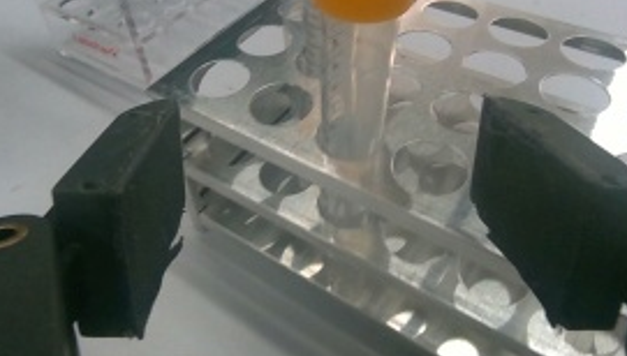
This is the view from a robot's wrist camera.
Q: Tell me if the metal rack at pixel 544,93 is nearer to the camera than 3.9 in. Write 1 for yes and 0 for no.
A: 0
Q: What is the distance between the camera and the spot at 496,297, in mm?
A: Around 138 mm
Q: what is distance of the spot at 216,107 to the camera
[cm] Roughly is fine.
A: Around 15 cm
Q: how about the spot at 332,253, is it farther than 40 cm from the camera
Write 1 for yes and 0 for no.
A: 0
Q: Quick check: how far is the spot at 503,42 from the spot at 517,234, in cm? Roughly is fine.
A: Around 9 cm
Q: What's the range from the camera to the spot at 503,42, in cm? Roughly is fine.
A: Around 16 cm
